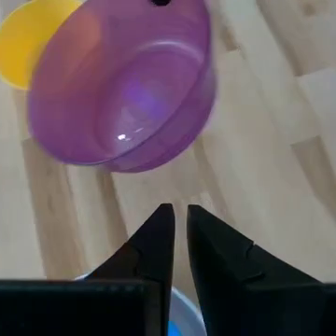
What's the depth to the spot at (211, 160)?
A) 6.0 inches B) 12.4 inches
B

Distance between the purple bowl @ (123, 89) and the spot at (4, 144) please
A) 8.0 inches B) 14.5 inches
A

Which is the more distant of the purple bowl @ (123, 89) and the spot at (238, 31)?
A) the purple bowl @ (123, 89) B) the spot at (238, 31)
B

What's the depth of the spot at (174, 188) in this frame?
A) 7.7 inches B) 5.0 inches C) 3.2 inches D) 12.1 inches
D

Give an estimate of the distance between the spot at (211, 160) and the spot at (121, 188).
A) 1.0 inches B) 3.8 inches C) 2.5 inches D) 1.6 inches
B

Is the spot at (3, 208) less than 20 inches away from where the picture was taken?
A) Yes B) No
A

